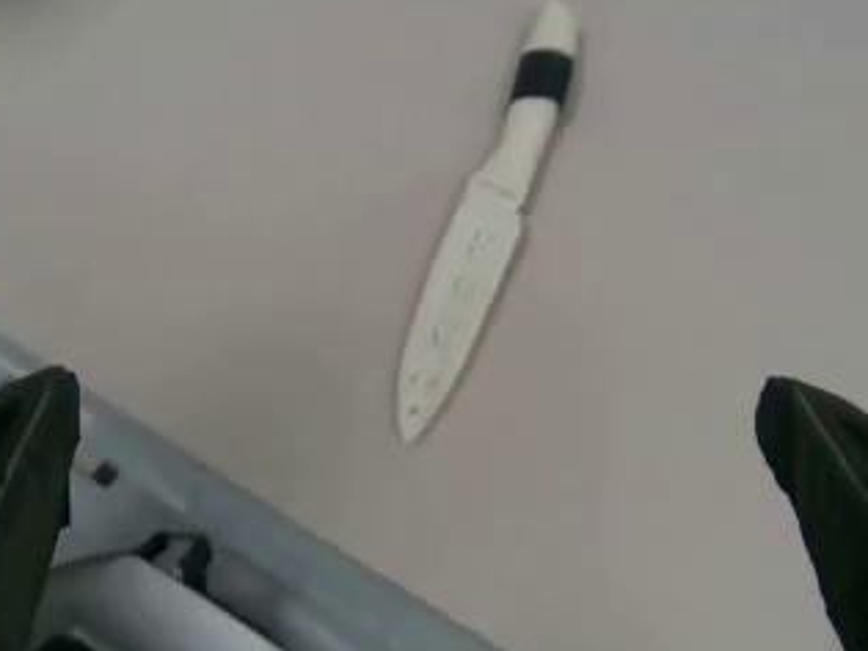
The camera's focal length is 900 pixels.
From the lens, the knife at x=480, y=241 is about 13.1 in away.
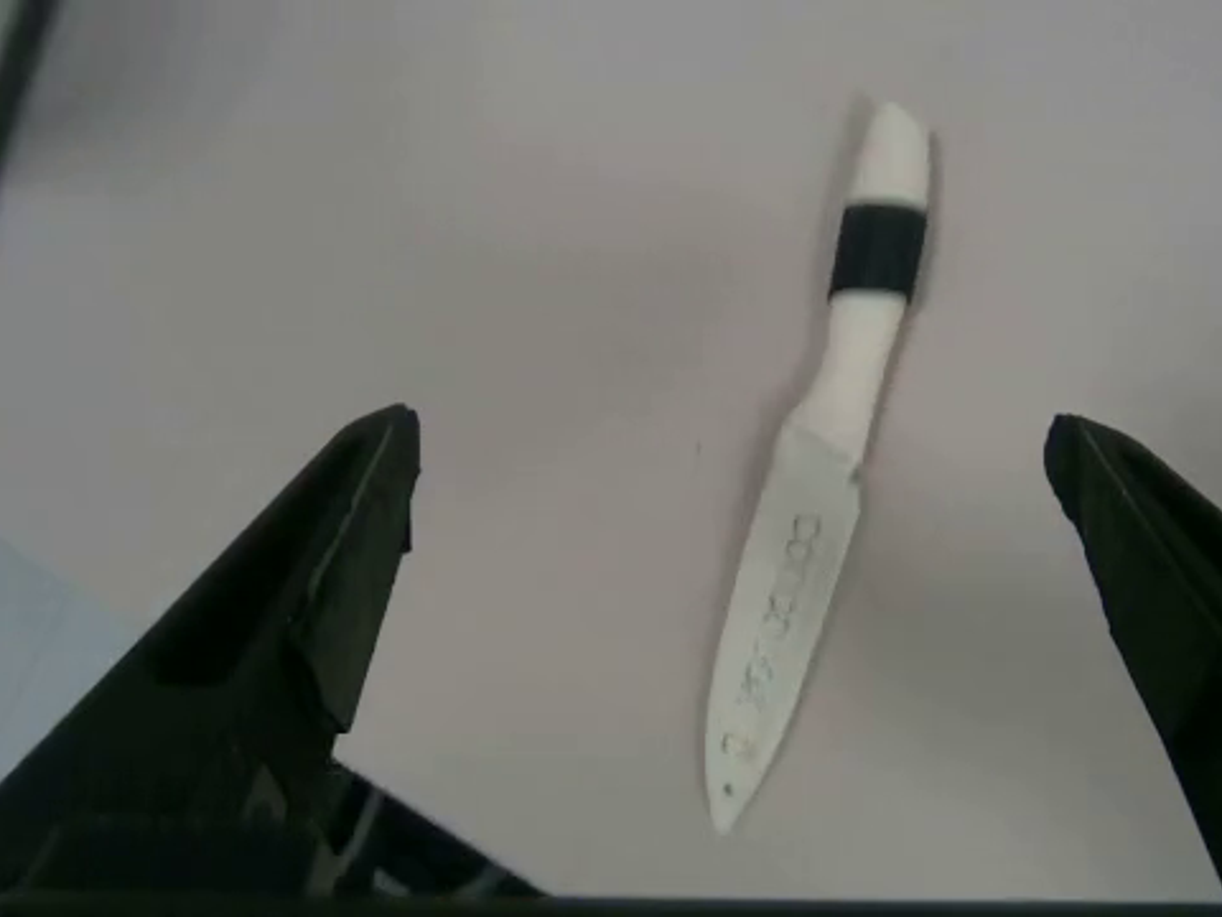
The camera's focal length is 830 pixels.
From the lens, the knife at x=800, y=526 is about 8.6 in away.
